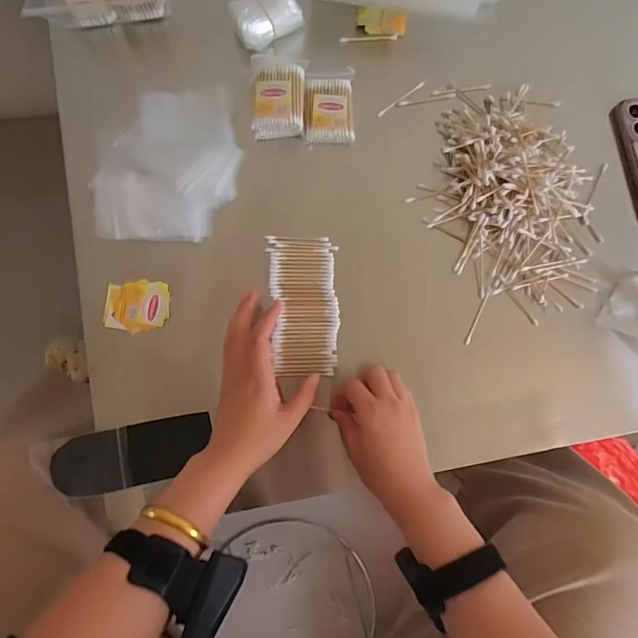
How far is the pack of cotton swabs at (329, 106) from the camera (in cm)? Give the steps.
Opposite edges: (329, 69), (329, 143)
Real size ≈ 8.7 cm
Size in pixels = 143 - 69 = 74 px
Focal length ≈ 440 px
Distance from the camera = focal length * real size / size in pixels = 440 * 8.7 / 74 = 51.7 cm
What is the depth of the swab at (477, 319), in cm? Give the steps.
Opposite edges: (490, 288), (464, 345)
Real size ≈ 7.1 cm
Size in pixels = sqrt((490 - 464)^2 + (345 - 288)^2) = 63 px
Distance from the camera = focal length * real size / size in pixels = 440 * 7.1 / 63 = 49.6 cm
